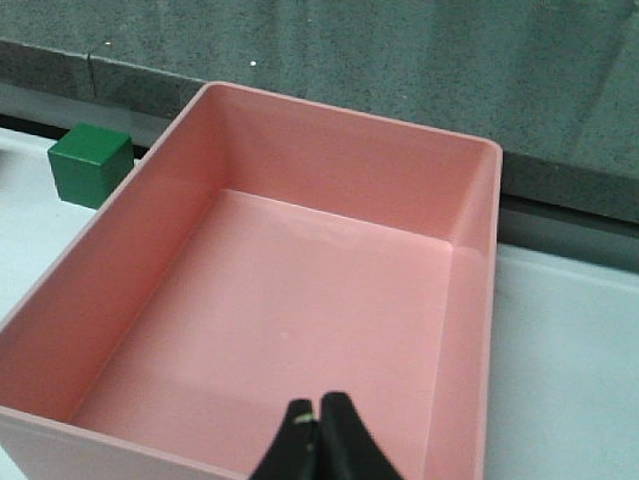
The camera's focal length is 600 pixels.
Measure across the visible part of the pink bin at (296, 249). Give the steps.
Actual size ~ 24.9 cm
Edge pixels: (25, 298), (489, 326)
Apparent size = sqrt((489 - 25)**2 + (326 - 298)**2) = 465 px
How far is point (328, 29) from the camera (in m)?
0.610
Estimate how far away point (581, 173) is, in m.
0.476
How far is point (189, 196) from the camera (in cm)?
48.4
